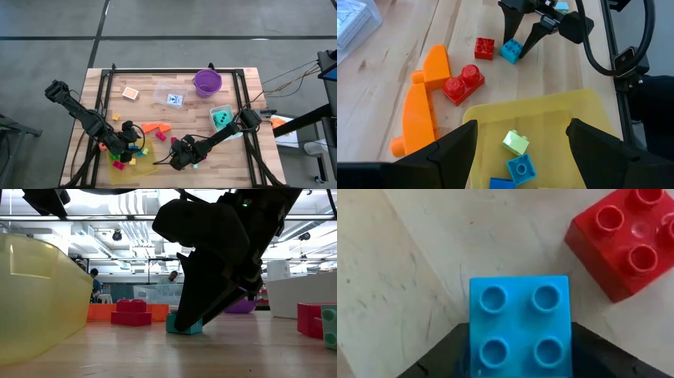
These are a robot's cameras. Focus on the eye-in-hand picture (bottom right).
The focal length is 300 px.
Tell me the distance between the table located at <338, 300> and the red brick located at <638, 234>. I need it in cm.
10.7 cm.
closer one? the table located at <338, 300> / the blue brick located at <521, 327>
The blue brick.
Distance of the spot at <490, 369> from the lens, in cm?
8.6 cm.
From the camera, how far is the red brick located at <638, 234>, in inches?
3.7 in.
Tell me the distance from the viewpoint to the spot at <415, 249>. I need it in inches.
4.6 in.
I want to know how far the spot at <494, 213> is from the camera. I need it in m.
0.117 m.
